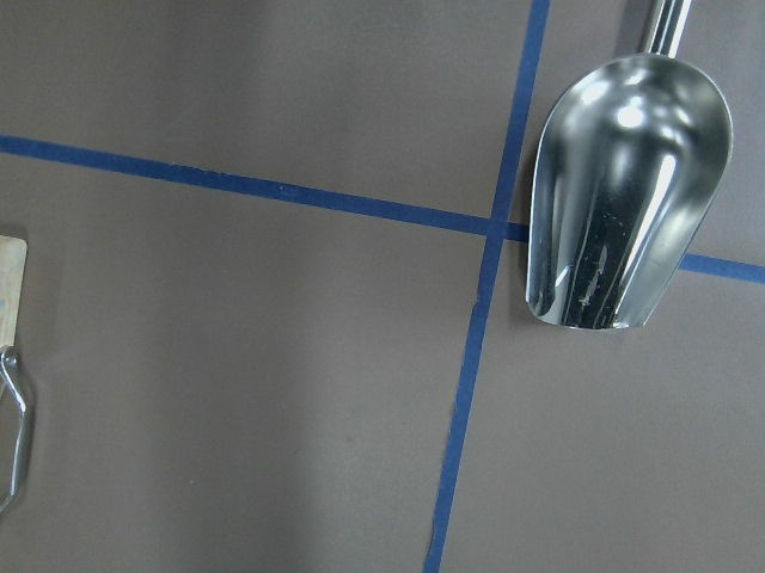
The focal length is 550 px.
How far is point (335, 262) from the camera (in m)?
0.317
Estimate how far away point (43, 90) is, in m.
0.304
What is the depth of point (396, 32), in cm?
30.5
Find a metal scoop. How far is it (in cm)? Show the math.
Pixel: (628, 191)
Edges: (554, 324), (675, 60)
Apparent size = sqrt((675 - 554)^2 + (324 - 60)^2) = 290 px
Physical size: about 14.5 cm
Depth = focal length * physical size / apparent size = 550 * 14.5 / 290 = 27.5 cm
